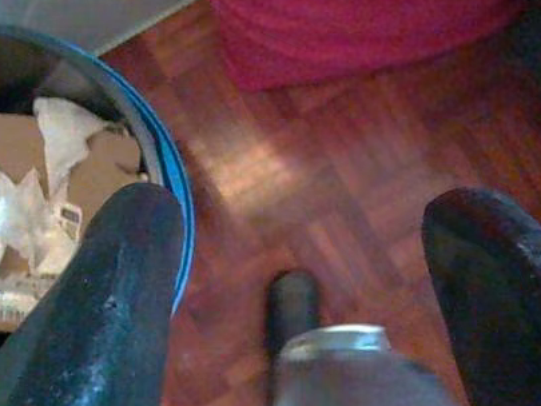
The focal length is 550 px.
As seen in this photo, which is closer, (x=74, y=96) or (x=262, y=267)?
(x=74, y=96)

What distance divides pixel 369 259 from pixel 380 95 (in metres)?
0.209

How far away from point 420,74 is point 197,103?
28.8 cm

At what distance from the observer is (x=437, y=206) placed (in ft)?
0.323

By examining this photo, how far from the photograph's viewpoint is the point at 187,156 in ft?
2.241

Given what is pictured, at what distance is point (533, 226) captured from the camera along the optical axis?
8.0cm

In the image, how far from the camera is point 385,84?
0.682 metres

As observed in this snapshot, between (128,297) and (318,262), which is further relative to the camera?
(318,262)

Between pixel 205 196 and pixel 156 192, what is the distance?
1.927ft

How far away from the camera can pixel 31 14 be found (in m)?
0.499

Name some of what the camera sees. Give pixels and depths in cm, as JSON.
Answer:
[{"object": "parquet floor", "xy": [277, 156], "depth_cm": 68.1}]

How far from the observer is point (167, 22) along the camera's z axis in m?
0.691

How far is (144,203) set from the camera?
0.296ft

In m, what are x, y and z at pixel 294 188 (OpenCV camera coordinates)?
(0.029, -0.018, 0.679)

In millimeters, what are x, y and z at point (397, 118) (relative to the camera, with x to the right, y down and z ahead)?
(161, -108, 681)

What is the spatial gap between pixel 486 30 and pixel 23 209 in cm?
51.3

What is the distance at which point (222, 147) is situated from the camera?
682 mm
